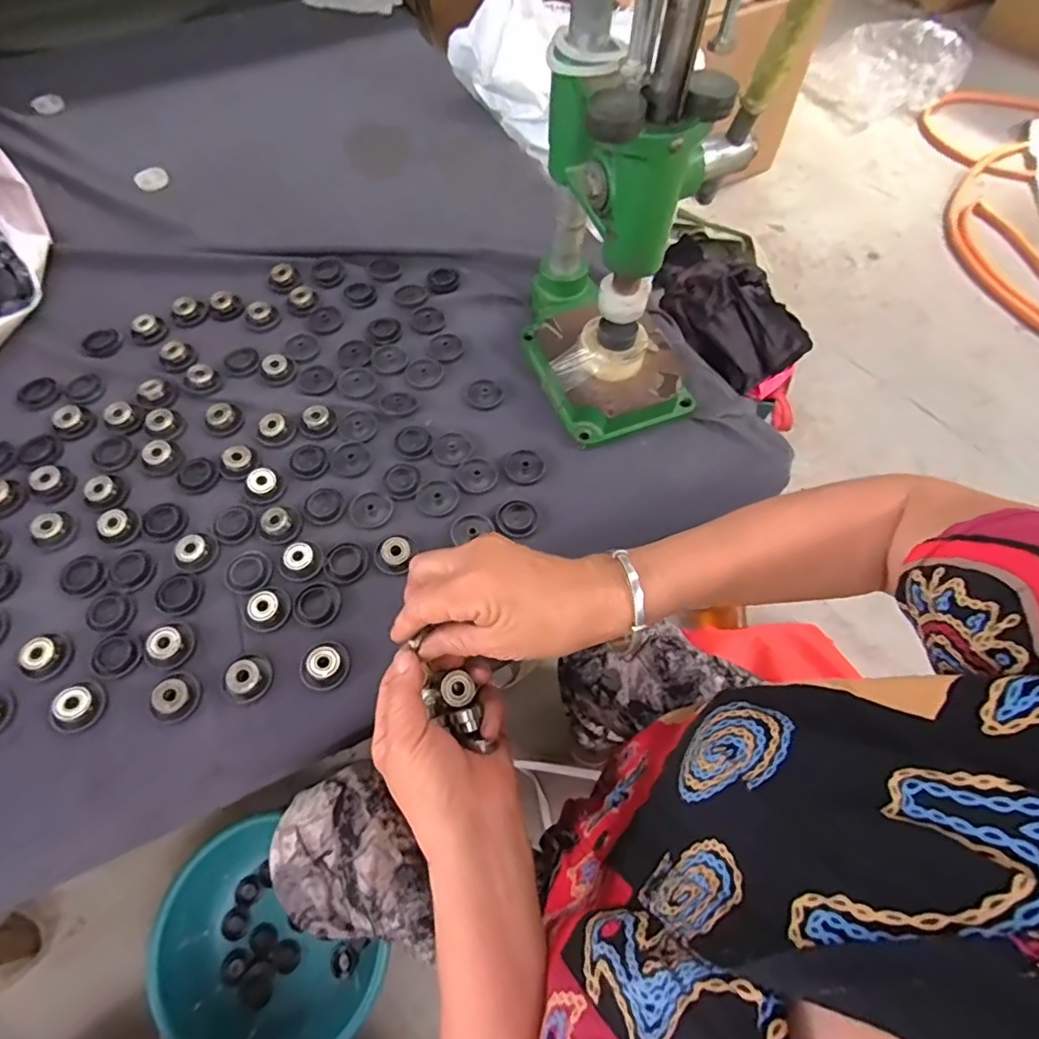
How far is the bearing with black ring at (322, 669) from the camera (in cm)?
40.8
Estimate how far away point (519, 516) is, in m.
0.462
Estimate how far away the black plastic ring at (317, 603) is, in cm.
42.9
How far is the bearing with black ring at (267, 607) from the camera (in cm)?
42.4
